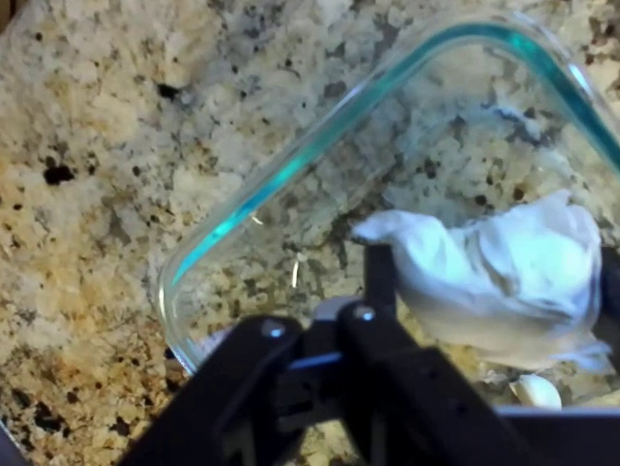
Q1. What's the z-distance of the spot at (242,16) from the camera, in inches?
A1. 9.7in.

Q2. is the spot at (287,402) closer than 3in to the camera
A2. No.

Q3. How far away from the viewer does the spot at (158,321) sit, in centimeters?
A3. 30.3cm.

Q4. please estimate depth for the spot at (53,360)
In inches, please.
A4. 13.3in.

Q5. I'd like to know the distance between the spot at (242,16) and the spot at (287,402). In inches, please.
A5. 7.1in.

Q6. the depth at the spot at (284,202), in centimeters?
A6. 25.7cm.

